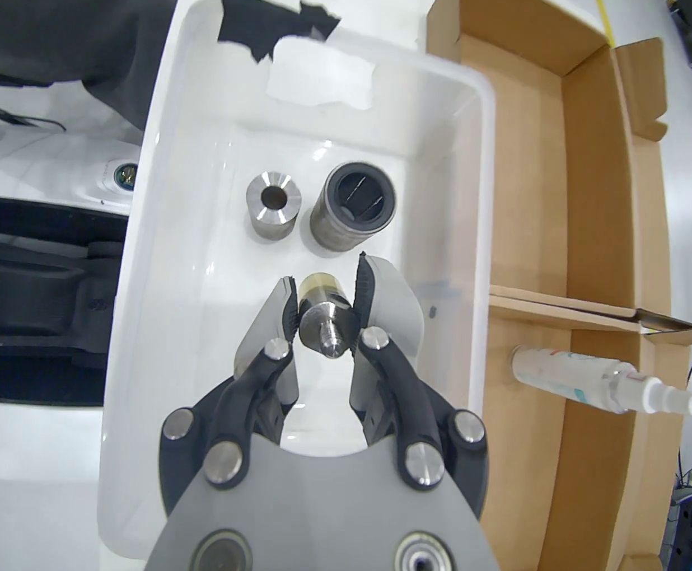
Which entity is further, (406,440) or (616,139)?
(616,139)

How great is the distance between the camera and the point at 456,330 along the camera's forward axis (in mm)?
179

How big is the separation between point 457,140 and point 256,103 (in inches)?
6.44

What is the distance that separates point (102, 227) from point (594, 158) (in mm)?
720

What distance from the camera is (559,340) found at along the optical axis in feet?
0.991

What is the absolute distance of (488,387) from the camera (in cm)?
27.5

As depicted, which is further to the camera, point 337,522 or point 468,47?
point 468,47

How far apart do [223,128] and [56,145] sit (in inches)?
16.20

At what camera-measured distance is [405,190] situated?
264mm

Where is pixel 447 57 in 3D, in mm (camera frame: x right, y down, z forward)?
(92, -209, 231)

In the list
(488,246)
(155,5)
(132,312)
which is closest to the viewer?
(132,312)

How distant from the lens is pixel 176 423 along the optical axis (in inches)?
2.72

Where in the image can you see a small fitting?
(322, 325)

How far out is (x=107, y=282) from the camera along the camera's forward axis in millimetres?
452

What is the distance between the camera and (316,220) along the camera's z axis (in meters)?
0.212

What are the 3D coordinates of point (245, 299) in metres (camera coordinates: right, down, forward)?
(-0.086, 0.012, 0.224)

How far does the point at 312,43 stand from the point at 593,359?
31.8 centimetres

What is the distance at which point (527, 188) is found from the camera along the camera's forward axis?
302mm
